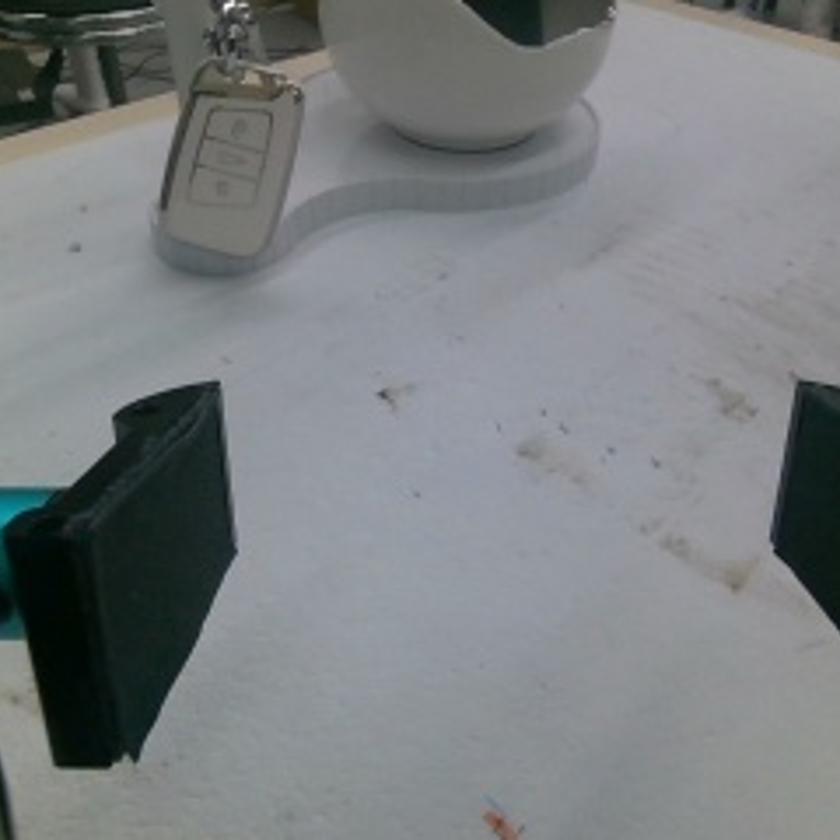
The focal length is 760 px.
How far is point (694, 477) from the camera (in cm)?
23.3
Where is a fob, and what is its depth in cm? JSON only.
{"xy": [229, 173], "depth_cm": 28.5}
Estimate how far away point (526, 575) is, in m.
0.203
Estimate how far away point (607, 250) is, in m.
0.328
